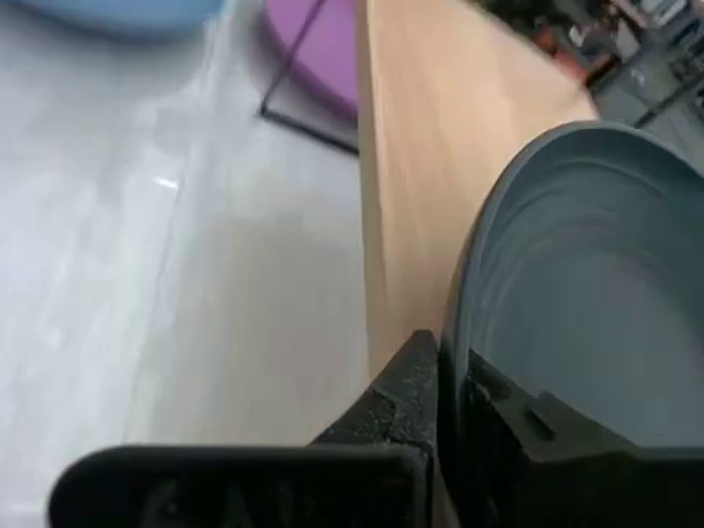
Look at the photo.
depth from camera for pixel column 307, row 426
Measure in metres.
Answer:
~0.266 m
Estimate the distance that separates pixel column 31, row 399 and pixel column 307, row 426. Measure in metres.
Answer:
~0.128 m
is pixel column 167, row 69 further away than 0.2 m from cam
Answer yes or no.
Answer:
yes
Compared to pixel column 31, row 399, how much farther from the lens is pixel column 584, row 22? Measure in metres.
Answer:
~2.416 m
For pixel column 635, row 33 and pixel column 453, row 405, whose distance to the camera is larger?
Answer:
pixel column 635, row 33
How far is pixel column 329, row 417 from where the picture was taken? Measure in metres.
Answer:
~0.275 m
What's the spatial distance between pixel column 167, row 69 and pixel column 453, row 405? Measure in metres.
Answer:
~0.332 m
